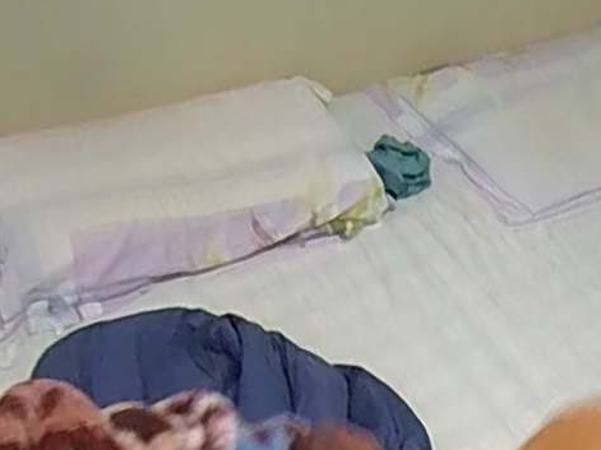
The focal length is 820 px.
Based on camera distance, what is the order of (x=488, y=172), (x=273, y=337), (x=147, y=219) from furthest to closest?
(x=488, y=172)
(x=147, y=219)
(x=273, y=337)

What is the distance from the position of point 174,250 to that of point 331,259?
0.889 ft

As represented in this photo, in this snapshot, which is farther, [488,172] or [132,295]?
[488,172]

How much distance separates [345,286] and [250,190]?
232 mm

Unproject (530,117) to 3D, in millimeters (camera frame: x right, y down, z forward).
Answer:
(477, -223, 1672)

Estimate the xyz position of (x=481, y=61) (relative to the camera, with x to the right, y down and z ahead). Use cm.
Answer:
(39.8, -35.9, 177.4)

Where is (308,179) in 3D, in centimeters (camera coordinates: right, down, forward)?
(1.4, -8.0, 143.0)

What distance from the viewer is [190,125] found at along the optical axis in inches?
58.90

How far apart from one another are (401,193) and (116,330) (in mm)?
602

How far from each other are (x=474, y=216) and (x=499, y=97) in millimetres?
326

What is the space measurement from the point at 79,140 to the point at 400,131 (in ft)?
2.123

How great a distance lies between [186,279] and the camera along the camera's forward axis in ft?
4.557

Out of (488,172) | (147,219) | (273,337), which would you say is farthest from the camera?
(488,172)

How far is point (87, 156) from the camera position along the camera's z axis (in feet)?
4.643

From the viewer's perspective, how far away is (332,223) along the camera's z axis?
1462 millimetres

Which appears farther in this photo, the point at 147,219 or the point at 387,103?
the point at 387,103

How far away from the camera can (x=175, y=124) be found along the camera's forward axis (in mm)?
1512

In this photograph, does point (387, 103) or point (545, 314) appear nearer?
point (545, 314)

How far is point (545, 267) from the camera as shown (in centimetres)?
142.7

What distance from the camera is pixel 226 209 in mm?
1400

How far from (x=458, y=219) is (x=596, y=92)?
50.7 cm

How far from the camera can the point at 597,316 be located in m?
1.333

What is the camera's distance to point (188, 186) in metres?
1.402
